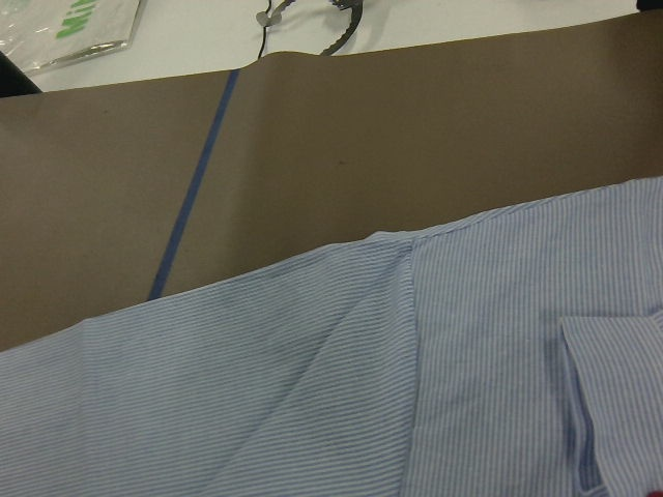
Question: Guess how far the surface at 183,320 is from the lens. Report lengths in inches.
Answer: 12.5 inches

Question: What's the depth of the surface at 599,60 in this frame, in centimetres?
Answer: 32.9 centimetres

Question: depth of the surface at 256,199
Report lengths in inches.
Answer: 14.0 inches

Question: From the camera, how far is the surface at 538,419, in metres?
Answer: 0.230 metres

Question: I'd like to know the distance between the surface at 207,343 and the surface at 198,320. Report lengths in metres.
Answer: 0.019 metres

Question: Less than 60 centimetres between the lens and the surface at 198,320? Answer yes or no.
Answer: yes

